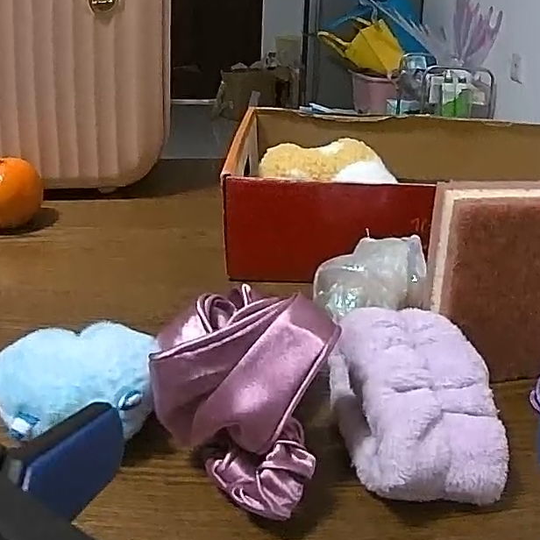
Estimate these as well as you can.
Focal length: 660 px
Which of the two gets the larger horizontal pixel coordinate, the lilac fleece roll or the blue plush?
Answer:
the lilac fleece roll
Which one, the lilac fleece roll or the blue plush, is not the rightmost of the two?
Answer:
the blue plush
If the gripper ignored the item closer to the image's top edge, which of the sponge or the blue plush would it pick?
Answer:
the blue plush
If someone looked at this image through the back of the sheet, on which side of the sponge would they see the satin scrunchie, right or left?
Answer:
right
Compared with the spot now at the image centre, does the sponge slip out of the picture later or earlier when the camera turns left?
Answer:
earlier
